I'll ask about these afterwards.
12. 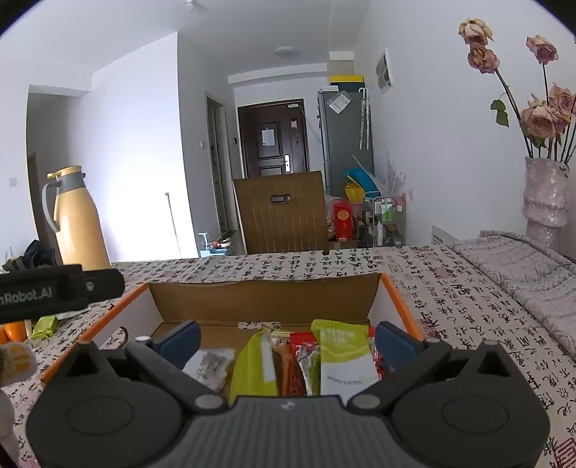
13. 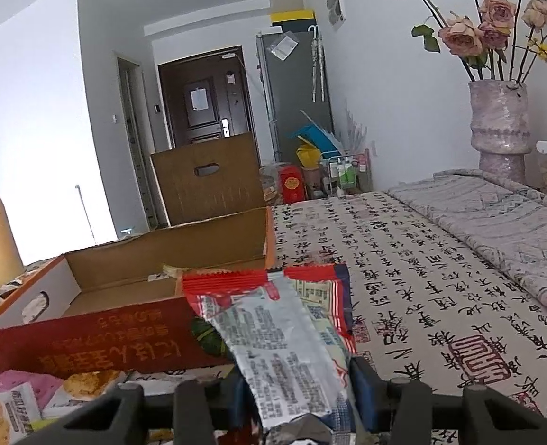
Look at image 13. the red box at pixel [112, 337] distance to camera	25.8 cm
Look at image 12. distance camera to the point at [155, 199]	261.7 cm
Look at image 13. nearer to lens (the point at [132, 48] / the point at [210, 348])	The point at [210, 348]
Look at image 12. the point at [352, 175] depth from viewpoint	256.9 cm
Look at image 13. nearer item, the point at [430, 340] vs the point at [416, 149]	The point at [430, 340]
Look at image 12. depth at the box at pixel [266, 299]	33.8 cm
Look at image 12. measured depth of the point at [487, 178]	78.4 cm
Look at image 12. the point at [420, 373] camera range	6.5 cm
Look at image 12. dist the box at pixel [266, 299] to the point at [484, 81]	107.8 cm
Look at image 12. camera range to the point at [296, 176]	116.2 cm
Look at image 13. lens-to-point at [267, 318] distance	13.4 cm
